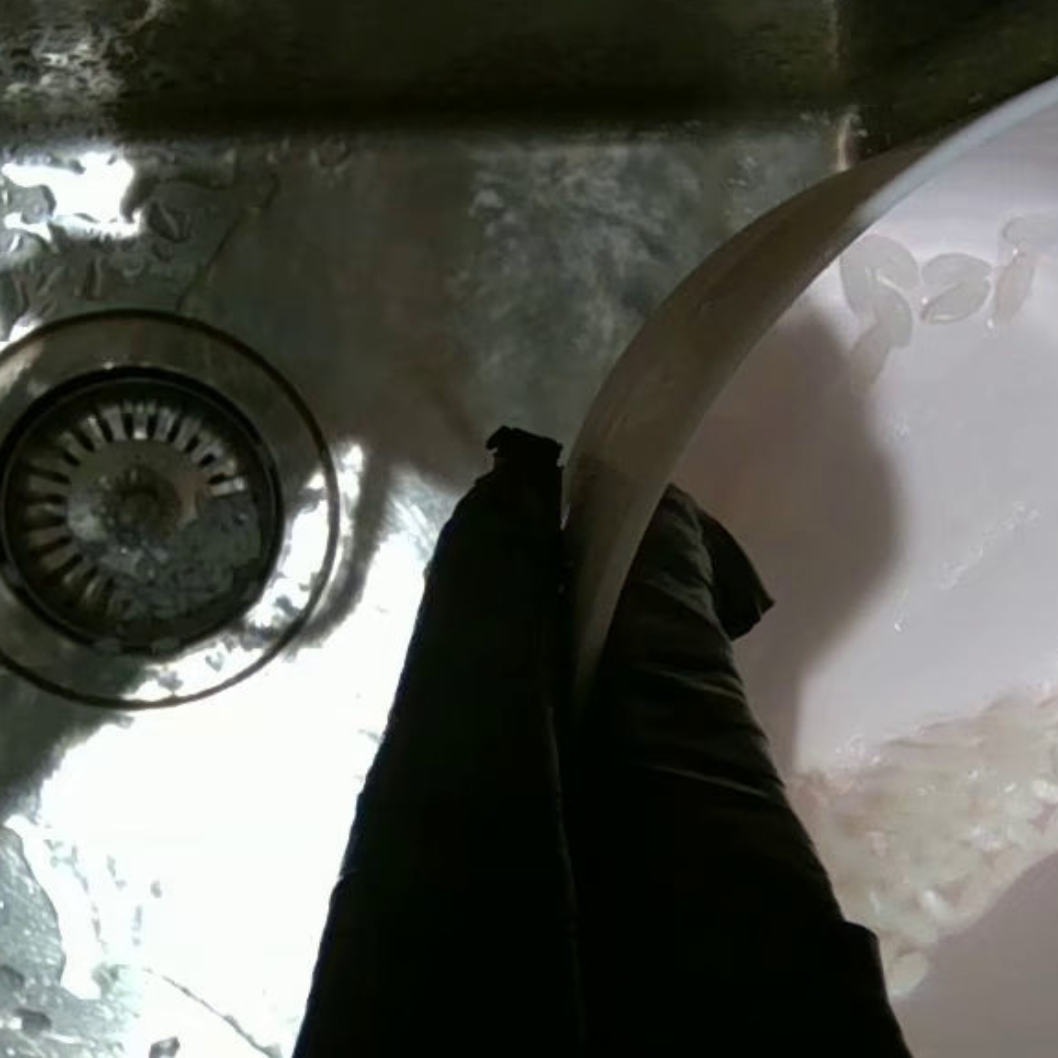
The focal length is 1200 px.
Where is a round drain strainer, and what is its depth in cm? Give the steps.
Pixel: (133, 513)
Edge pixels: (118, 312), (146, 704)
Apparent size = sqrt((146 - 118)^2 + (704 - 312)^2) = 393 px
Real size ≈ 11.2 cm
Distance from the camera = focal length * real size / apparent size = 1200 * 11.2 / 393 = 34.2 cm
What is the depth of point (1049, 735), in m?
0.176
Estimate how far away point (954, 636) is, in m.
0.172
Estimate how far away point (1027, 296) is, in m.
0.156
